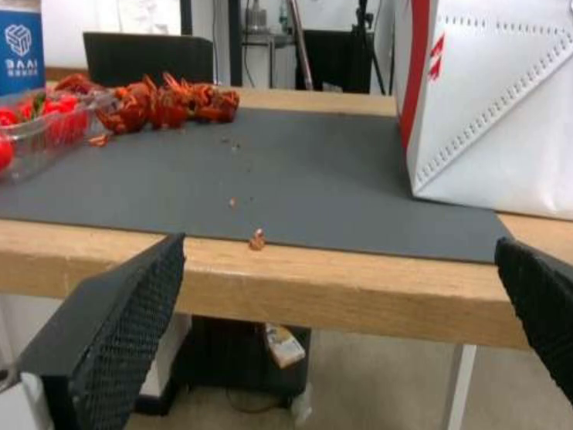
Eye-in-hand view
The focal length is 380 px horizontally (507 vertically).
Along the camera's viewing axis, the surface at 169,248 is 0.109 m out.
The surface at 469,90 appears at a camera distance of 0.252 m.
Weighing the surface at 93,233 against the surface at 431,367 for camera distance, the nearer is the surface at 93,233.
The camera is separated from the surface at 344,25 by 2.836 m.
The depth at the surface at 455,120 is 0.259 m.
